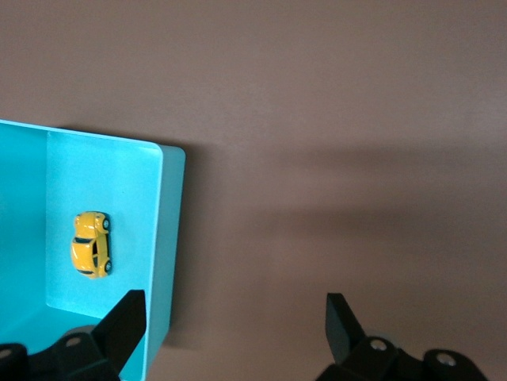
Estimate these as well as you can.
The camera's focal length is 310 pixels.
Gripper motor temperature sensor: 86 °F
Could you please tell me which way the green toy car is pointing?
The toy car is actually yellow rather than green, and it is lined up roughly vertically in the picture.
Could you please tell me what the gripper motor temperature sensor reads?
The gripper motor temperature sensor reads 86 °F.
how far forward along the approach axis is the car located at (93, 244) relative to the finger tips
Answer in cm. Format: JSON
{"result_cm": 28.7}
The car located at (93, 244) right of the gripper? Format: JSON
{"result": false}
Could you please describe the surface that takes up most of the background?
It is a plain, smooth-looking brownish surface.
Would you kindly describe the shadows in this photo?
Soft and blurry-edged
